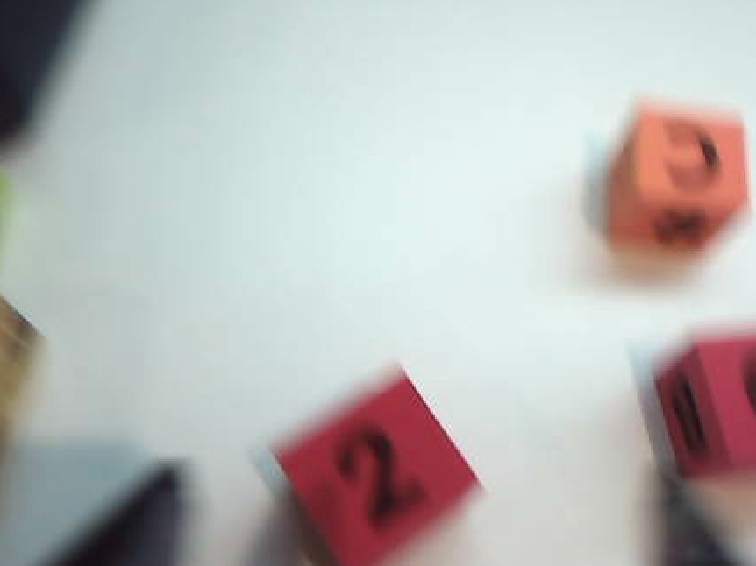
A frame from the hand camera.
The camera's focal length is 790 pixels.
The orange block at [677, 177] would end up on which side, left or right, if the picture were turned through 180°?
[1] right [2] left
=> [2] left
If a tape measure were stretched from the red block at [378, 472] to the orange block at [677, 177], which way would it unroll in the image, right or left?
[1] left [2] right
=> [2] right
